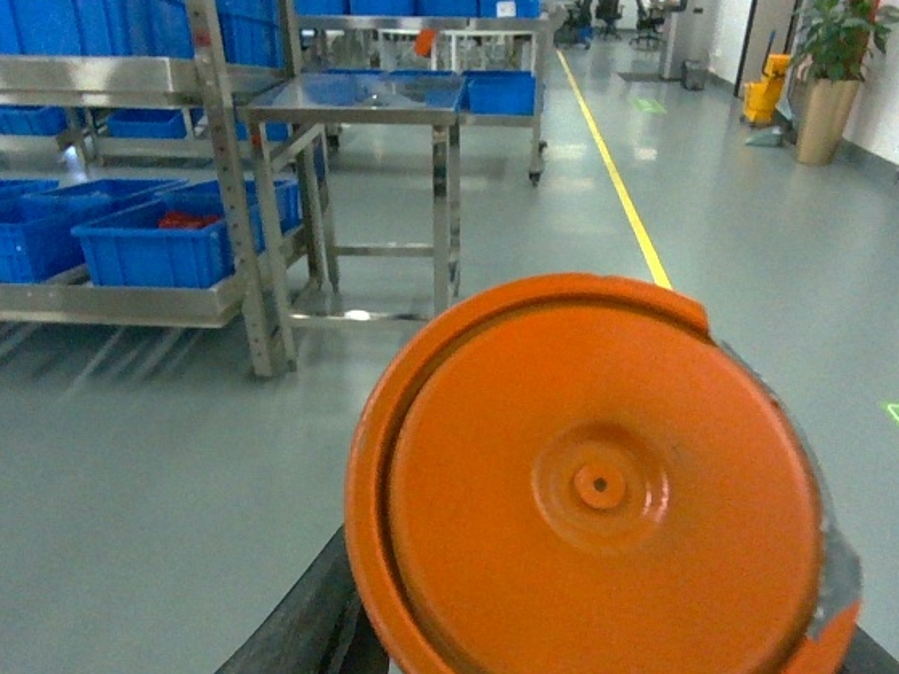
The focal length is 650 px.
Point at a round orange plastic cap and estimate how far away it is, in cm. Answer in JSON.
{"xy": [584, 509], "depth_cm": 6.6}
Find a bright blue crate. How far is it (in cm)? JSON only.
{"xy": [129, 253], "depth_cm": 164.7}
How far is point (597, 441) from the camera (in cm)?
6.6
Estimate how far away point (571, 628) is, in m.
0.065
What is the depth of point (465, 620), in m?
0.064
